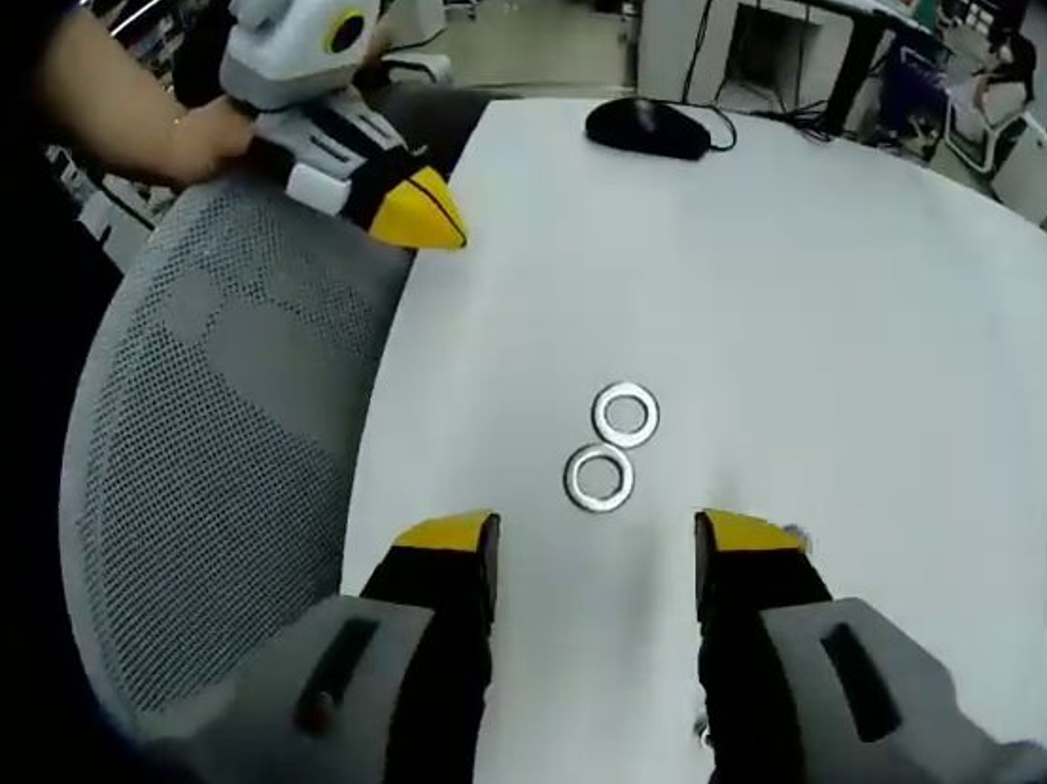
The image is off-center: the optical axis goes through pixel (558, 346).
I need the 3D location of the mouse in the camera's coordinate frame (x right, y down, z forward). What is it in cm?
(5.5, -18.8, 31.2)

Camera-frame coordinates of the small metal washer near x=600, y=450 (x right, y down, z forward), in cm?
(1.1, 5.8, 20.0)

